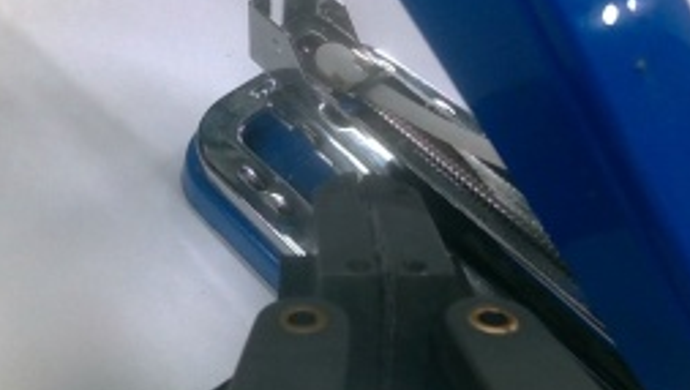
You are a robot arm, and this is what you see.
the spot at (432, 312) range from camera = 3 in
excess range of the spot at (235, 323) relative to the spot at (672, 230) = 2 in
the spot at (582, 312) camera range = 4 in
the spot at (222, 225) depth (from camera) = 5 in
